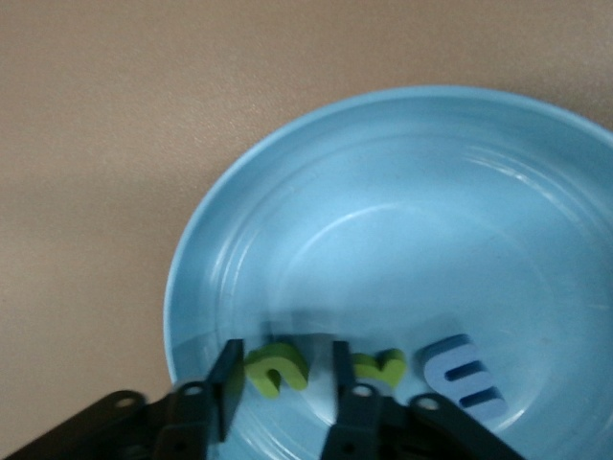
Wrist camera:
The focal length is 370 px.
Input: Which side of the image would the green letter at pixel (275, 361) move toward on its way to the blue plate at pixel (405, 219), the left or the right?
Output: right
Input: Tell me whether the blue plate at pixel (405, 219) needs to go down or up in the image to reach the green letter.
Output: down
